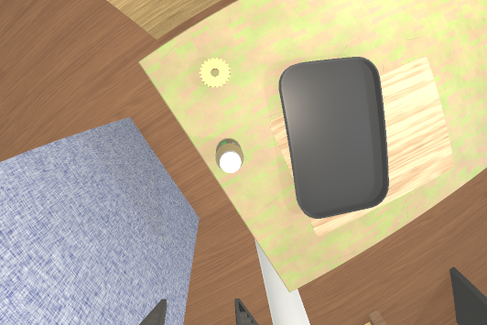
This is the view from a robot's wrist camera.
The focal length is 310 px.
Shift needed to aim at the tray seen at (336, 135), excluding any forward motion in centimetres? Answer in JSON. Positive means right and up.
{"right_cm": 21.7, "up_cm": 3.0}
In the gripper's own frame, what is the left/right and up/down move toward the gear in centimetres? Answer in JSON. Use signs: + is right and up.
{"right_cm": 0.7, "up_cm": 13.7}
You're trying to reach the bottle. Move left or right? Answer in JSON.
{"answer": "right"}
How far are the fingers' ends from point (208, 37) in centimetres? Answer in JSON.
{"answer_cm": 43.8}
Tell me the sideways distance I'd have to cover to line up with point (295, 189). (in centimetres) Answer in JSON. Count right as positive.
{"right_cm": 14.8}
